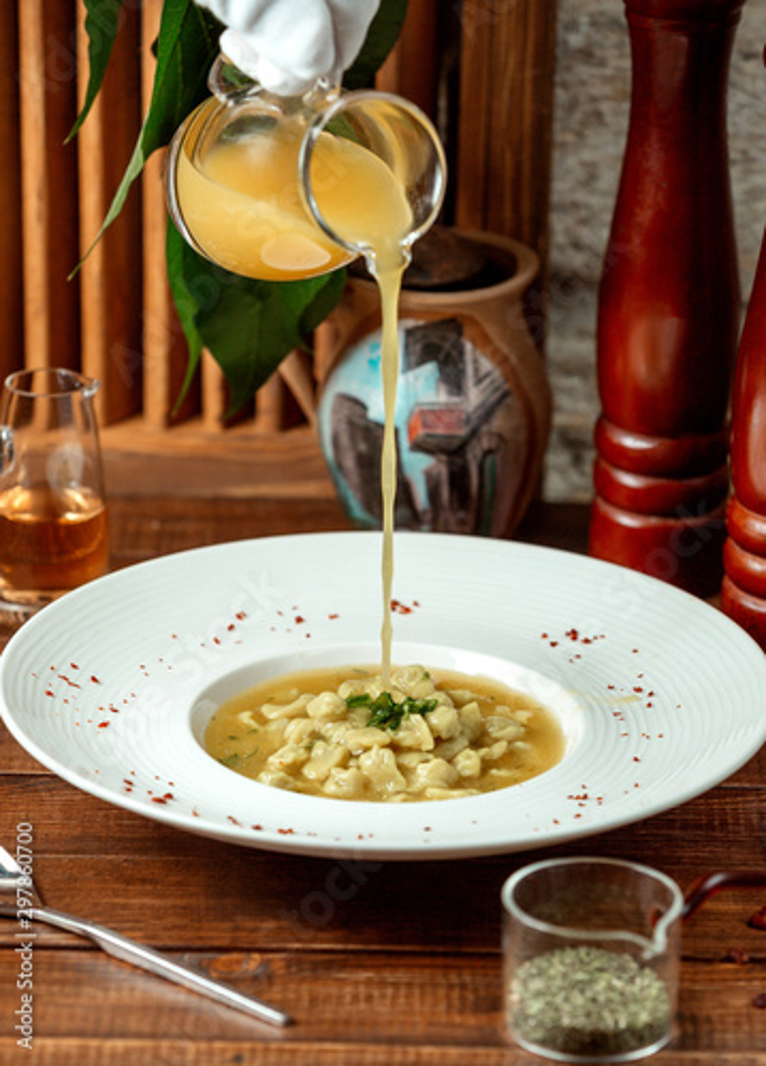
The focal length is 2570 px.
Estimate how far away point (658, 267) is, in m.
1.094
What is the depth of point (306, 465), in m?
1.292
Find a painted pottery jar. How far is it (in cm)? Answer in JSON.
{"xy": [442, 389], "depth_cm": 115.6}
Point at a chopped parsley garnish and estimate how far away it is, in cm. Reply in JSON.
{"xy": [389, 708], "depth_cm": 99.1}
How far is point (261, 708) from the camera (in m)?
1.020
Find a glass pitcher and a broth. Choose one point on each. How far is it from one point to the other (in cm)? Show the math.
Glass pitcher: at (301, 178), depth ≈ 90.1 cm
Broth: at (385, 755), depth ≈ 95.9 cm
Gap in the image plane ≈ 21.0 cm
Depth gap = 95.9 - 90.1 = 5.8 cm
Distance = sqrt(gap in the image plane^2 + depth gap^2) = sqrt(21.0^2 + 5.8^2) = 21.8 cm
